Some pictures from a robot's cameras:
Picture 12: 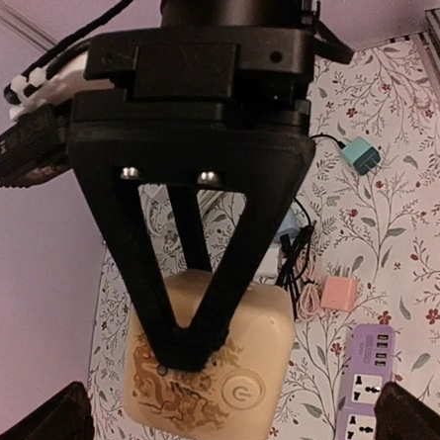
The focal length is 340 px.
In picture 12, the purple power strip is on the right.
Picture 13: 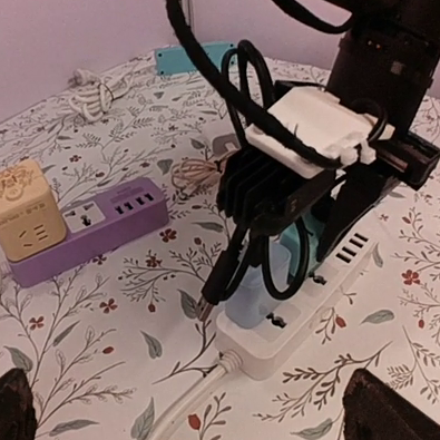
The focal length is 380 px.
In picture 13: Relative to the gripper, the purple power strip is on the left.
